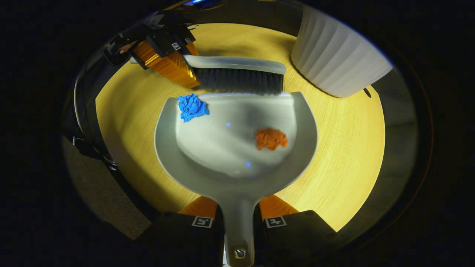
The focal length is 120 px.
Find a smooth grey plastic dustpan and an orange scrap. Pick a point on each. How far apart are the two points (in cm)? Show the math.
Smooth grey plastic dustpan: at (210, 157), depth ~ 16.2 cm
Orange scrap: at (271, 137), depth ~ 16.1 cm
Difference across the image ~ 9.1 cm
Depth difference = 16.2 - 16.1 = 0.1 cm
Straight-line distance = sqrt(difference across the image**2 + depth difference**2) = sqrt(9.1**2 + 0.1**2) = 9.1 cm
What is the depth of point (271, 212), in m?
0.08
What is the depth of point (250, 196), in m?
0.11
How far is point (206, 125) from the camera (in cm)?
17.3
